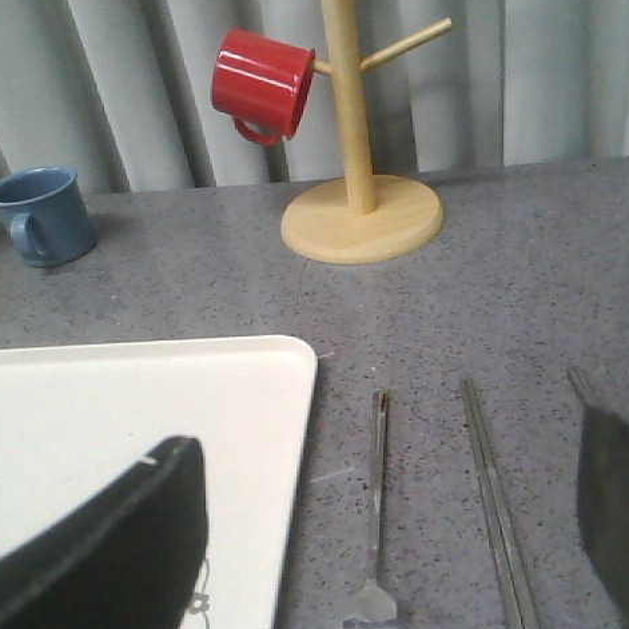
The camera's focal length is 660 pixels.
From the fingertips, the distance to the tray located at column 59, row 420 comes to 37.3 cm.
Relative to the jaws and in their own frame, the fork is 0.8 cm left, 17.0 cm down and 13.9 cm forward.
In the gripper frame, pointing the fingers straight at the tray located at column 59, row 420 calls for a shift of 21.1 cm left and 15.0 cm down.
